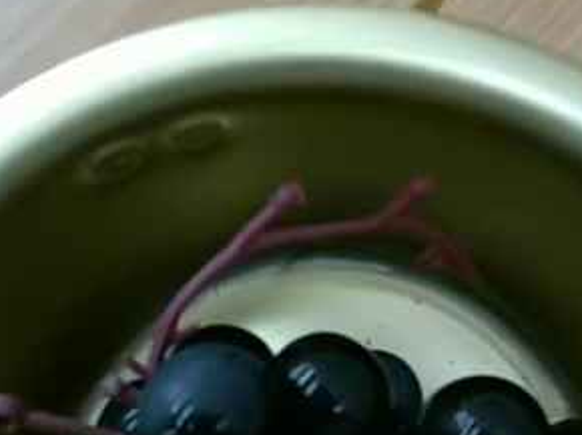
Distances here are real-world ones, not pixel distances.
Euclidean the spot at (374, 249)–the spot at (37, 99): 3.2 inches
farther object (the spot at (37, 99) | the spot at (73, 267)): The spot at (73, 267)
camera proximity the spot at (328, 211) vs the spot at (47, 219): The spot at (47, 219)
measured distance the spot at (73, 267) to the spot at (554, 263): 3.5 inches
